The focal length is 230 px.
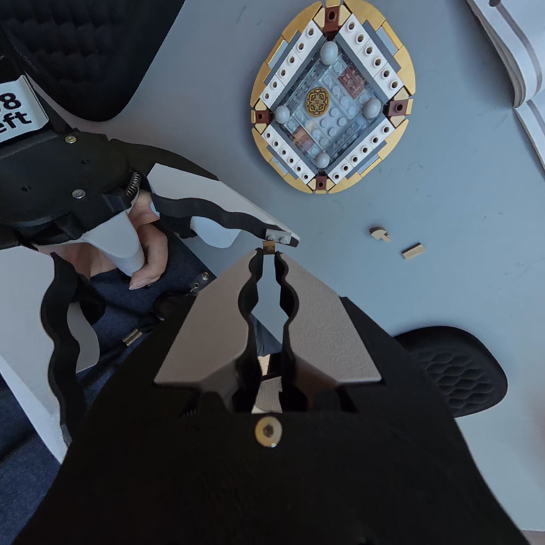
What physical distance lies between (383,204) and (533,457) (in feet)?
1.275

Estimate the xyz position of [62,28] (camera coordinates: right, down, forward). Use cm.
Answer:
(-14.8, -17.2, 16.2)

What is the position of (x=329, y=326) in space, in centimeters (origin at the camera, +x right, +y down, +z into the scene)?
(2.0, 1.9, 8.1)

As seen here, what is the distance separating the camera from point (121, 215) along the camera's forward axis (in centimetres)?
14.2

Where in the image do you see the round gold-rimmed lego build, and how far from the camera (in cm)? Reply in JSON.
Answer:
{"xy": [408, 62], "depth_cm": 13.2}

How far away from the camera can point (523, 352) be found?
0.223 meters

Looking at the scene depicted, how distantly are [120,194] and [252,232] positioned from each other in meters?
0.078

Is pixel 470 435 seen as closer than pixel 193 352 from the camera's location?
No

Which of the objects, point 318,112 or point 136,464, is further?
point 318,112

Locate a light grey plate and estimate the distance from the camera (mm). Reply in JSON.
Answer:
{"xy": [278, 236], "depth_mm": 144}

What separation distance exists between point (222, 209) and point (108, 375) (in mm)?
174

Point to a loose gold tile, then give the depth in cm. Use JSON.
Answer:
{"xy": [413, 251], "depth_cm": 19.8}

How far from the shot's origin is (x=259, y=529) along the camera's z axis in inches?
1.50

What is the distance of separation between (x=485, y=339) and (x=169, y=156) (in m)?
0.320

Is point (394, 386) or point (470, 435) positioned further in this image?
point (470, 435)

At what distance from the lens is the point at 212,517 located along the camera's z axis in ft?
0.129

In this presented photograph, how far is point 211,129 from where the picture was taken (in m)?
0.190

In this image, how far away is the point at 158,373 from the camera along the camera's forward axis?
0.066 metres

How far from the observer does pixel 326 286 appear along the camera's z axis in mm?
102

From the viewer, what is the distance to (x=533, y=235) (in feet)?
0.572
